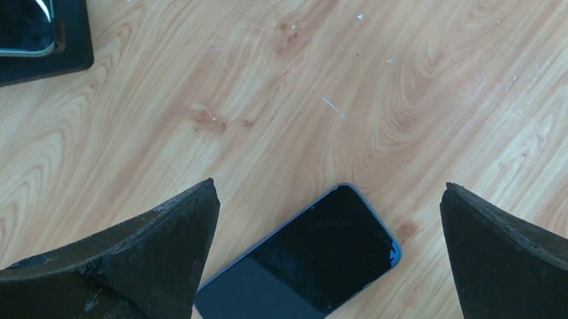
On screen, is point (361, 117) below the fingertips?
No.
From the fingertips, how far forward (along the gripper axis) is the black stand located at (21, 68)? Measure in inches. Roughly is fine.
Roughly 6in.
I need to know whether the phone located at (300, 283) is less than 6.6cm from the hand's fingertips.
No
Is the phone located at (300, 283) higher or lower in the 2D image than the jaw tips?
The phone located at (300, 283) is lower in the 2D image.
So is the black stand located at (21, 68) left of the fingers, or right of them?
Going by the photo, left.
